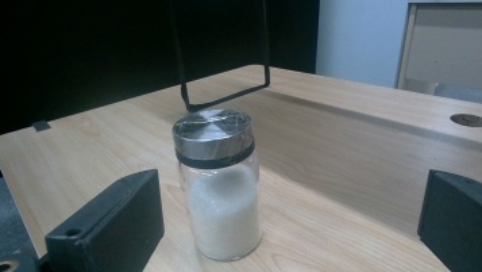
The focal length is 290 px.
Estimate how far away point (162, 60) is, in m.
0.941
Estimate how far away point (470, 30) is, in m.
1.325
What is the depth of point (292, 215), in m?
0.301
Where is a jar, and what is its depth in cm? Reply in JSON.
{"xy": [213, 138], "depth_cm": 20.0}
